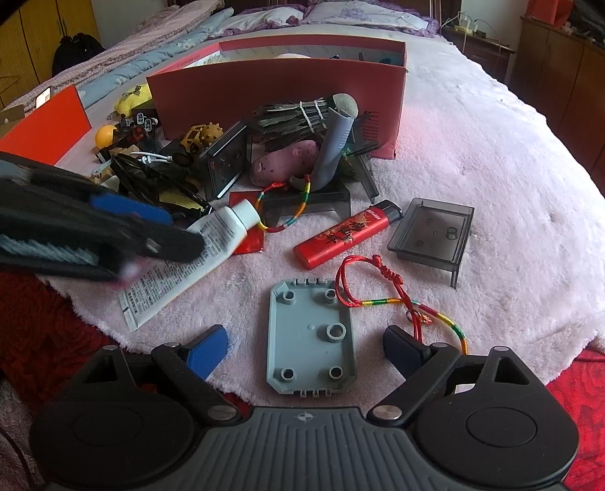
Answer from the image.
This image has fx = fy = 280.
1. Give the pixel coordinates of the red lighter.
(x=346, y=232)
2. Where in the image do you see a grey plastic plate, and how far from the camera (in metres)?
(x=310, y=336), 0.148 m
